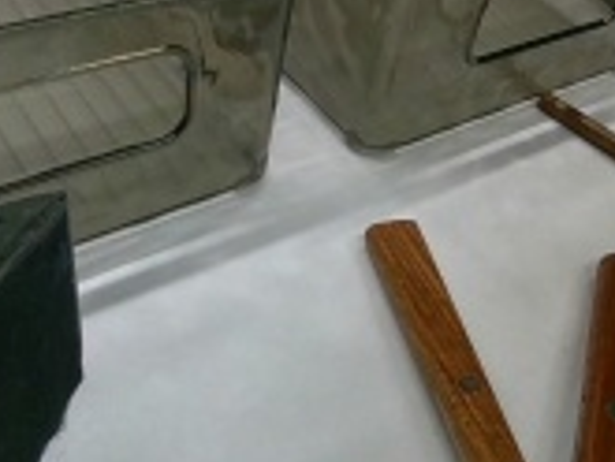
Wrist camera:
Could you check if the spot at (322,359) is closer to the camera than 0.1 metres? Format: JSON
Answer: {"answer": false}
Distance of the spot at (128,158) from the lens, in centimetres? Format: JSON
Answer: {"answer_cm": 22.0}
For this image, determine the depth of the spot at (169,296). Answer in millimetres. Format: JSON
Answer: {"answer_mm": 227}
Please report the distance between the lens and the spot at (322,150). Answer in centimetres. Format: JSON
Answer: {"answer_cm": 28.0}
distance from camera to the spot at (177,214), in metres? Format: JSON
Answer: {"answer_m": 0.249}
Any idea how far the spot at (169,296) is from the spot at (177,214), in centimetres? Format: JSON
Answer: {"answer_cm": 3.2}
